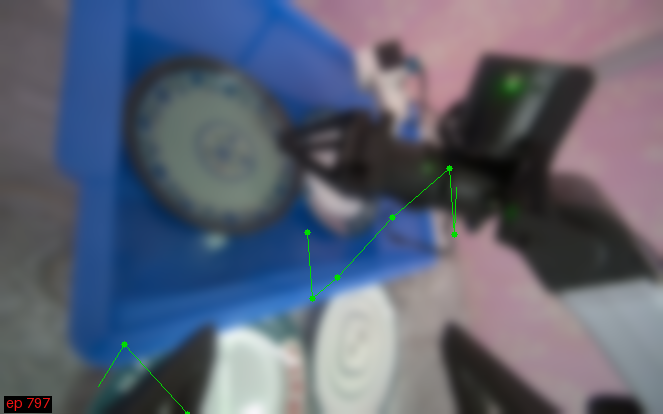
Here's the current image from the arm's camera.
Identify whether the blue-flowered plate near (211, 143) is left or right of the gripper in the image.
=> In this image, the blue-flowered plate near (211, 143) sits on the gripper's left.
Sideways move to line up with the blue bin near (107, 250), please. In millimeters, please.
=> The off-center distance of the blue bin near (107, 250) from the gripper centerline is 95 millimeters to the left.
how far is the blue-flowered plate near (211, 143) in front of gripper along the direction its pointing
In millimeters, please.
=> Along the tool axis, the blue-flowered plate near (211, 143) sits beyond the tool tip by 152 millimeters.
